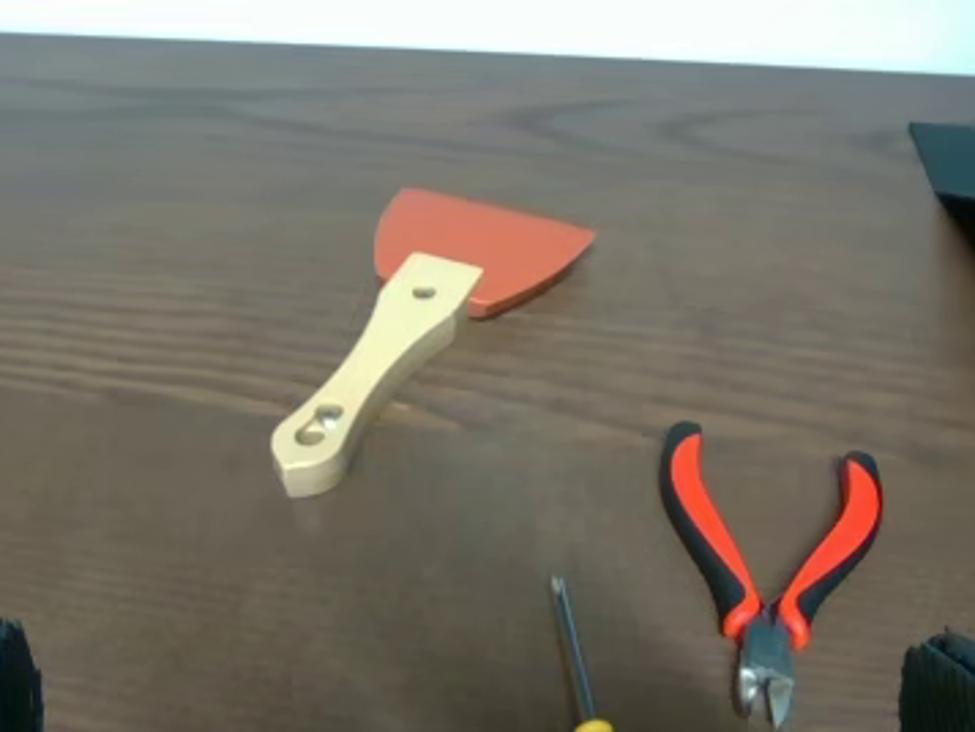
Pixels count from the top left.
### Which way, left or right, should the pliers near column 768, row 629 be dragged across the image to reach the orange scraper near column 471, row 255?
left

### From the orange scraper near column 471, row 255, which vertical direction in the image leads to the pliers near column 768, row 629? Say up or down.
down

### To be at the pliers near column 768, row 629, must the orange scraper near column 471, row 255 go farther from the camera or closer to it?
closer

